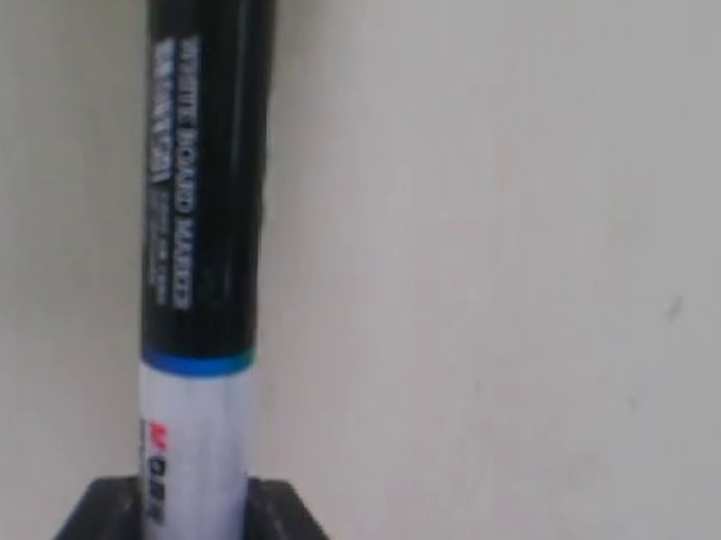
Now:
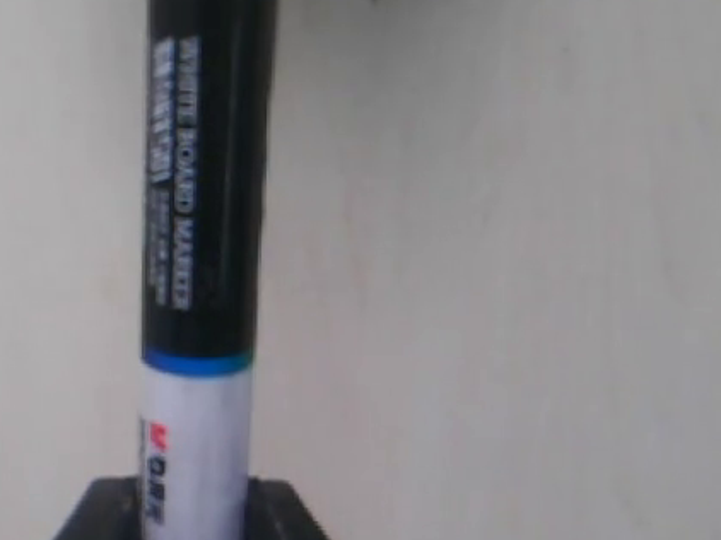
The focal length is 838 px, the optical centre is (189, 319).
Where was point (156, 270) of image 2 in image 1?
moved
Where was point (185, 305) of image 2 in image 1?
moved
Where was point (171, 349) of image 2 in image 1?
moved
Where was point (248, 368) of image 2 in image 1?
moved
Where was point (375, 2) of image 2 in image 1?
out of view
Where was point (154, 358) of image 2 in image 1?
moved
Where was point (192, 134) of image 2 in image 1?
moved
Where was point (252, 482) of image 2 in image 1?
on the gripper
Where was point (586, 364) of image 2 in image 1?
out of view
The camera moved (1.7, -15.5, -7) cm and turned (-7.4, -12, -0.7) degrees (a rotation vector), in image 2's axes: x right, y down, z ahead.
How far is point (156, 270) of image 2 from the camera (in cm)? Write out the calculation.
In image 1: it moved, so can't triangulate
Depth by eye: about 9.8 cm
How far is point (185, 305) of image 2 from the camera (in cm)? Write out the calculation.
In image 1: it moved, so can't triangulate
Depth by eye: about 9.6 cm
